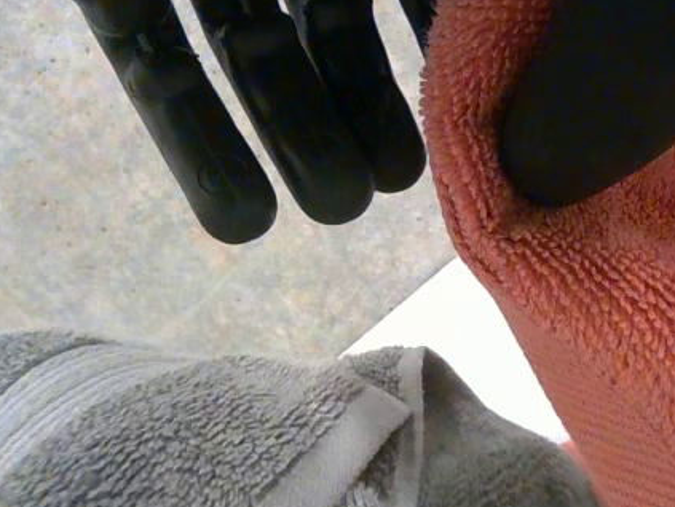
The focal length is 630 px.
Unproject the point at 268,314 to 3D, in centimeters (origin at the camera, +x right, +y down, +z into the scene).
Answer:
(-6.0, 5.5, 57.3)

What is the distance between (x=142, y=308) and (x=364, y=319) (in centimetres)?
19.4

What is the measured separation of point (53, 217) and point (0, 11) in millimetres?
167

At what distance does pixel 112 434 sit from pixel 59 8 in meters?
0.460

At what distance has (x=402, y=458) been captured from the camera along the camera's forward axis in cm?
19.1

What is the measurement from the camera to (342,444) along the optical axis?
7.06 inches

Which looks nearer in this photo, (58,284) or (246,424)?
(246,424)

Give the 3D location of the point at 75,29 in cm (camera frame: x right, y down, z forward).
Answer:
(-20.9, -18.1, 52.0)

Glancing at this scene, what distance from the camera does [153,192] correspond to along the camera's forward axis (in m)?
0.547

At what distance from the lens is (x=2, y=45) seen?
51.9 centimetres

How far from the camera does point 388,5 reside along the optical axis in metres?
0.530

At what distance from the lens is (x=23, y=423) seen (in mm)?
176

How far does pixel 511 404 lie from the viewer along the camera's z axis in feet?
1.021

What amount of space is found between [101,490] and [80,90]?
450 millimetres

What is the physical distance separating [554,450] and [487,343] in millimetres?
180

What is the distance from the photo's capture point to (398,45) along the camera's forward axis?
0.537 m

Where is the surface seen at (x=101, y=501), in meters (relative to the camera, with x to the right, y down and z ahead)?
(-0.053, 0.056, 0.149)

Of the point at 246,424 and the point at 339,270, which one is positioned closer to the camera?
the point at 246,424

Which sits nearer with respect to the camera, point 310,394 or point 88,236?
point 310,394

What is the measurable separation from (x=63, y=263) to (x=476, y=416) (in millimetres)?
440

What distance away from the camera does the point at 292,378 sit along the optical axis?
0.197 metres
